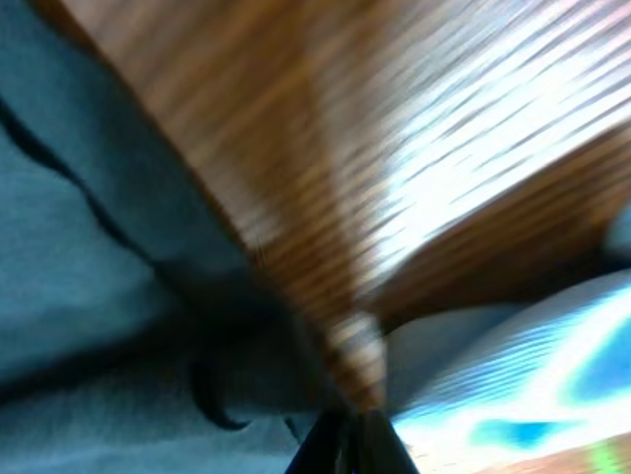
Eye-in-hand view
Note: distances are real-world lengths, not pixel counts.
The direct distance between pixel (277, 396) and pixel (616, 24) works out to ninety millimetres.
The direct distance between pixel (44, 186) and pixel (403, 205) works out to fifty-eight millimetres.
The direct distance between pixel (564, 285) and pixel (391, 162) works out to forty-five millimetres.
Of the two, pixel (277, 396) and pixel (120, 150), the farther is pixel (277, 396).
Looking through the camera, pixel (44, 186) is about eighty-five millimetres away.
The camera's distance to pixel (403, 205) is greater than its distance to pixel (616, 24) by twenty-two millimetres.
